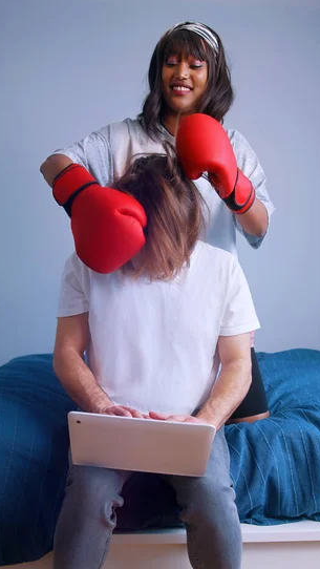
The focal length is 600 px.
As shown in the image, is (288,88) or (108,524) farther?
(288,88)

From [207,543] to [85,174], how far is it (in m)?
0.75

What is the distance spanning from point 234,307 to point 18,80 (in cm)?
157

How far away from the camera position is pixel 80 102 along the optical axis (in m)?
2.36

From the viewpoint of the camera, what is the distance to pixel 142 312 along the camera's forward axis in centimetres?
118

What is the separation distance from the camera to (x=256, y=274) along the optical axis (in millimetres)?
2488

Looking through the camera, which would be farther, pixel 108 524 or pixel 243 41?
pixel 243 41

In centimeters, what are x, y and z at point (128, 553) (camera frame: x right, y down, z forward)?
(-6, 51, 113)

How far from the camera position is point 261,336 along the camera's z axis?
254 centimetres

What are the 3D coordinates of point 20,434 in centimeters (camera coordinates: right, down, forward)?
(-29, 31, 126)

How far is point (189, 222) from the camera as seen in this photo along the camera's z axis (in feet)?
4.00

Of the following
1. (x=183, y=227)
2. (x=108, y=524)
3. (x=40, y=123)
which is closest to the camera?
(x=108, y=524)

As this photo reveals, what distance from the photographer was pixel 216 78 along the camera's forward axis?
151 centimetres

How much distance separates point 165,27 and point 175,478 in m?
1.88

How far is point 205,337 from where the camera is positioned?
46.6 inches

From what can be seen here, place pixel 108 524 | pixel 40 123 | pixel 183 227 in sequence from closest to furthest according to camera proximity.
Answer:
pixel 108 524 → pixel 183 227 → pixel 40 123

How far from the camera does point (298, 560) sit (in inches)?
46.4

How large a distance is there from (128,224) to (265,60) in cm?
160

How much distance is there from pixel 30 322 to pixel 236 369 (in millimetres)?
1401

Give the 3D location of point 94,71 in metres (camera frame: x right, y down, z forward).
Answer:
(-0.25, -0.83, 2.36)

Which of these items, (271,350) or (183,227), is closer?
(183,227)

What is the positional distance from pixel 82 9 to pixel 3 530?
1958mm

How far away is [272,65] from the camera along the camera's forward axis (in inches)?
95.3
